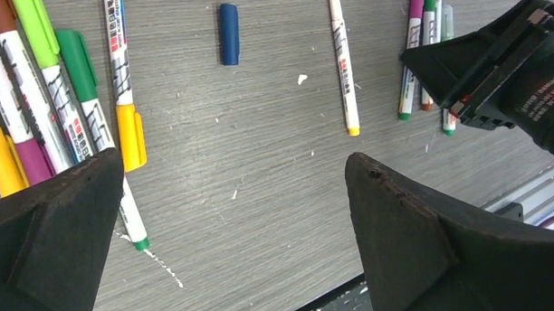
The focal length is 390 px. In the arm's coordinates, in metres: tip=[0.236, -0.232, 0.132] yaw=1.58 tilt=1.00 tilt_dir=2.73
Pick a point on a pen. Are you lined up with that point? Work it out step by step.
Pen: at (128, 117)
Going straight down, the gripper lands at: (143, 141)
Gap right in the picture ≈ -0.009 m
Gap up in the picture ≈ 0.014 m
Picture right, in the arm's axes = (cos(yaw), sin(yaw)) = (cos(1.58), sin(1.58)) = (-0.009, 1.000)
Picture up, in the arm's axes = (-sin(yaw), cos(yaw)) = (-1.000, -0.009)
Move = gap right · picture right + gap up · picture up = -0.009 · (-0.009, 1.000) + 0.014 · (-1.000, -0.009) = (-0.014, -0.009) m
Goal = tip + move = (0.236, -0.232) + (-0.014, -0.009) = (0.222, -0.241) m
Length of the move = √((-0.014)² + (-0.009)²) = 0.017 m
Lined up (within 0.02 m)? 0.017 < 0.02, so yes
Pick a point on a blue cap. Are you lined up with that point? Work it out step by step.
Blue cap: at (227, 10)
Going straight down, the gripper lands at: (143, 141)
Gap right in the picture ≈ 0.058 m
Gap up in the picture ≈ 0.086 m
Picture right, in the arm's axes = (cos(yaw), sin(yaw)) = (cos(1.58), sin(1.58)) = (-0.009, 1.000)
Picture up, in the arm's axes = (-sin(yaw), cos(yaw)) = (-1.000, -0.009)
Move = gap right · picture right + gap up · picture up = 0.058 · (-0.009, 1.000) + 0.086 · (-1.000, -0.009) = (-0.087, 0.057) m
Goal = tip + move = (0.236, -0.232) + (-0.087, 0.057) = (0.149, -0.175) m
Length of the move = √((-0.087)² + 0.057²) = 0.104 m
Lined up (within 0.02 m)? 0.104 ≥ 0.02, so no
